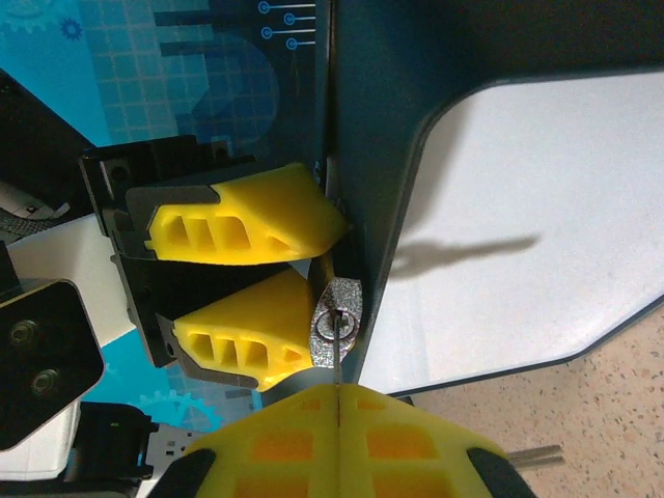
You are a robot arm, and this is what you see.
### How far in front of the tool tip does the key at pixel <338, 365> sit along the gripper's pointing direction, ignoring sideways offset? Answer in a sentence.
Only counting the approach direction, the key at pixel <338, 365> is forward of the fingertip plane by 0.6 in.

